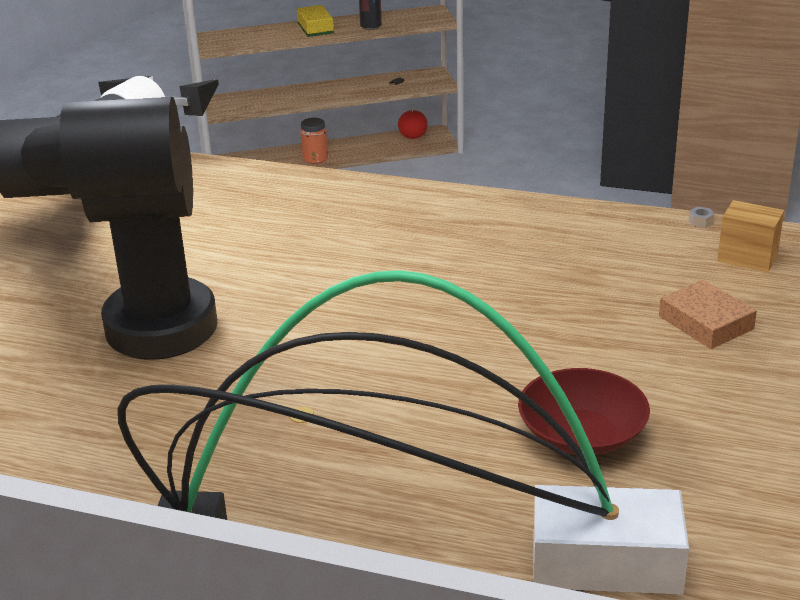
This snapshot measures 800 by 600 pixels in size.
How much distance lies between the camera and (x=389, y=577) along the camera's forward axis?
835mm

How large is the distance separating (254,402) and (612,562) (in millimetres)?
310

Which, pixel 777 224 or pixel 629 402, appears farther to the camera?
pixel 777 224

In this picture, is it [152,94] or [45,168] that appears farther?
[152,94]

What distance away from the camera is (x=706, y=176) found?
2923 millimetres

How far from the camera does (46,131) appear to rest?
1.35m

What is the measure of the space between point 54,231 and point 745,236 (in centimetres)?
81.1

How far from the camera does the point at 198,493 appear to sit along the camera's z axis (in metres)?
1.08

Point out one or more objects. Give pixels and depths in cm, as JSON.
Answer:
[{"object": "bowl", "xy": [595, 405], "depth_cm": 120.8}, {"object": "box", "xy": [707, 314], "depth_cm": 130.3}]

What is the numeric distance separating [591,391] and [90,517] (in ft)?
1.68

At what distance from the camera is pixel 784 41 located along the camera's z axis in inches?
106.57

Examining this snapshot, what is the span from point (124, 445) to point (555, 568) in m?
0.43

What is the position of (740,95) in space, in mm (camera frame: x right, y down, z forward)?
(746, -448, 2798)

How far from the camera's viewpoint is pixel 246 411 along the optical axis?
48.42 inches

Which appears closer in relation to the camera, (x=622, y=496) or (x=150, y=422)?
(x=622, y=496)

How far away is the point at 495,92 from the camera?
142.03 inches

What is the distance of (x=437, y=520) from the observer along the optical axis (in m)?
1.09

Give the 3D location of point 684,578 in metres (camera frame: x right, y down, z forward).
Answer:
(0.222, 0.218, 0.998)
